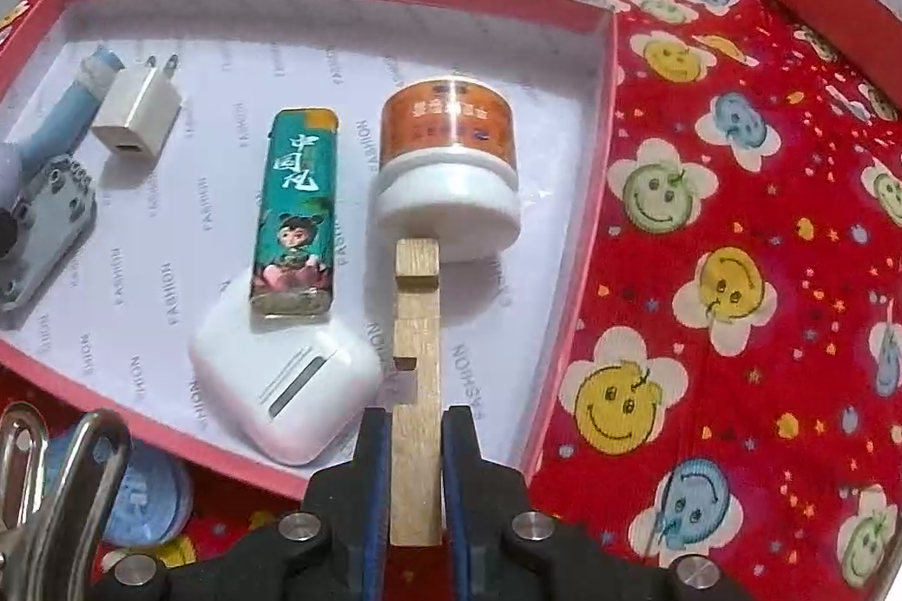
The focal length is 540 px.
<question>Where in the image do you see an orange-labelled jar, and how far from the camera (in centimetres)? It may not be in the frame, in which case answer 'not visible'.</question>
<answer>(449, 168), 13.6 centimetres</answer>
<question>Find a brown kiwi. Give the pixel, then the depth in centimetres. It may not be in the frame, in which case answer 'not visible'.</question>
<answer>not visible</answer>
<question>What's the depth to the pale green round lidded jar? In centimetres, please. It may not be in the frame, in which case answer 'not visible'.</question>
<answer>not visible</answer>
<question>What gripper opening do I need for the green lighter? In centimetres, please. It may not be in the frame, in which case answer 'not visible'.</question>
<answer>Looks like 2.3 centimetres.</answer>
